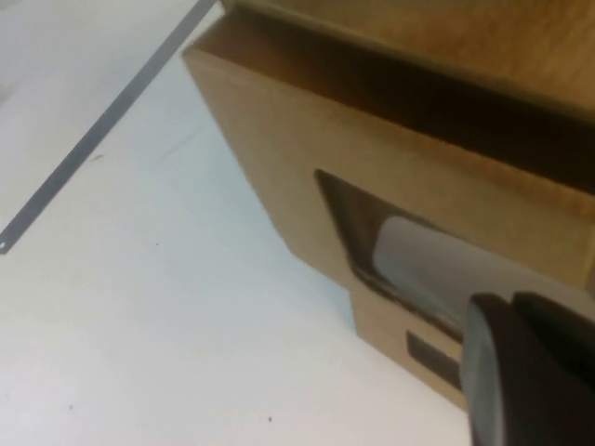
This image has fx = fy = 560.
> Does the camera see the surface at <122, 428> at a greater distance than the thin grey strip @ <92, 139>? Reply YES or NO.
NO
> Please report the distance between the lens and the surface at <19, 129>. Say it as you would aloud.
seventy-three centimetres
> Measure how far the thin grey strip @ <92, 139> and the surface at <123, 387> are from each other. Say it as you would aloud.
thirty-three centimetres
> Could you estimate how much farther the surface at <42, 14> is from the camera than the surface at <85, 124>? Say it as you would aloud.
twenty-one centimetres
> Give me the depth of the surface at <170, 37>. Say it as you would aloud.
seventy-five centimetres
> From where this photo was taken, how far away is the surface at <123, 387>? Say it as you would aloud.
forty-six centimetres
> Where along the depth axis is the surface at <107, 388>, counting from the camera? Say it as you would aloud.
forty-six centimetres
